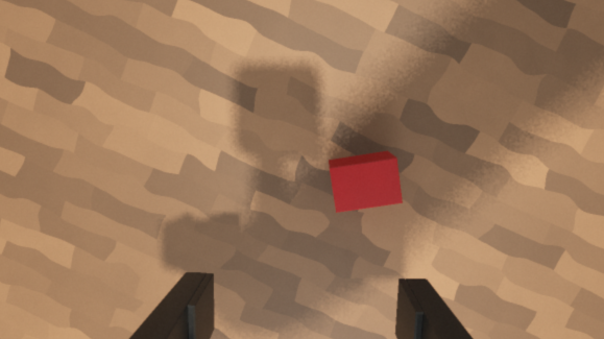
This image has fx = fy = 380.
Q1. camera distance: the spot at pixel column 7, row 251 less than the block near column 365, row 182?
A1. No

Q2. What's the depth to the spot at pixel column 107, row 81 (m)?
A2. 0.24

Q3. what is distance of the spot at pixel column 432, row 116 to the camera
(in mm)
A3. 230

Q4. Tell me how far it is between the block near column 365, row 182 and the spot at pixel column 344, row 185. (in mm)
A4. 11

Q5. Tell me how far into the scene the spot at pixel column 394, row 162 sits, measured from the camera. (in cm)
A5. 21

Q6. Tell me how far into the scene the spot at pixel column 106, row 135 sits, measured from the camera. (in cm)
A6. 24

